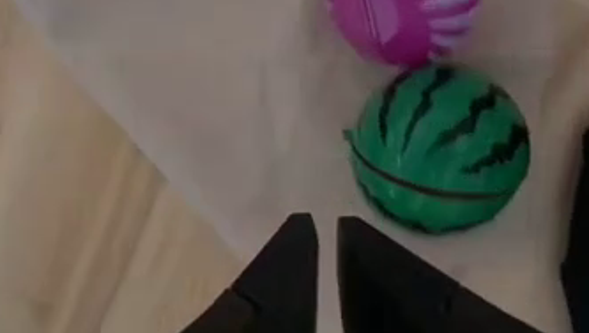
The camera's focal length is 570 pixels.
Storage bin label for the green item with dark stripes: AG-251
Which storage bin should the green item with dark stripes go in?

Bin AG-251

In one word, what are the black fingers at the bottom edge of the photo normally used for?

Gripping

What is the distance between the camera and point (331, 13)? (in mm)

approximately 209 millimetres

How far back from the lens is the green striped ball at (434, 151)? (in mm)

approximately 190 millimetres

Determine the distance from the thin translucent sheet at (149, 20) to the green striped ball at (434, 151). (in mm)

approximately 129 millimetres

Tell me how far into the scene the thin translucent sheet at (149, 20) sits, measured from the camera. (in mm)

approximately 236 millimetres

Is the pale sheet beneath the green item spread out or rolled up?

The pale sheet is spread out.

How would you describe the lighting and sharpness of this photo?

Dim and somewhat blurry

